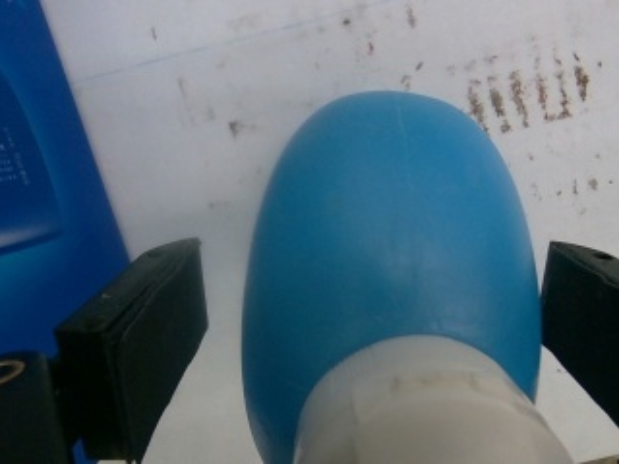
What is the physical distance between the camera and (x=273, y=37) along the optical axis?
208mm

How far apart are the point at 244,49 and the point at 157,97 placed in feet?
0.164

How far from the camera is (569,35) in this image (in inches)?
8.07

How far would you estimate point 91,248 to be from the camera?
0.200m

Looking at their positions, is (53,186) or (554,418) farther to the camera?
(554,418)

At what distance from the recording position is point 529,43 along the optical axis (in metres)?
0.206

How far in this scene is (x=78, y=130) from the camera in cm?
21.0

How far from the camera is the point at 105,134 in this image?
0.717 ft

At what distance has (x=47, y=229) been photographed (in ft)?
0.565

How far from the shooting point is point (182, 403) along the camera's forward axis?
0.839 feet

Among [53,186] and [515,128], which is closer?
[53,186]

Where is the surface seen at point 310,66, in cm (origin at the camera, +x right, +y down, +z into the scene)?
(0.1, -8.3, 21.1)

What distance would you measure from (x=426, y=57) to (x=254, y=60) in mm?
86

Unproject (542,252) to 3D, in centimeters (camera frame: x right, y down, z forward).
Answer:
(13.3, 1.2, 23.2)

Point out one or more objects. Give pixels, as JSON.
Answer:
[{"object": "blue bottle", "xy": [393, 252]}]

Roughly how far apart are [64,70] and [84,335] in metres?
0.194

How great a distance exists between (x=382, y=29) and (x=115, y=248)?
175 mm

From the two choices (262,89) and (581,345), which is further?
(262,89)
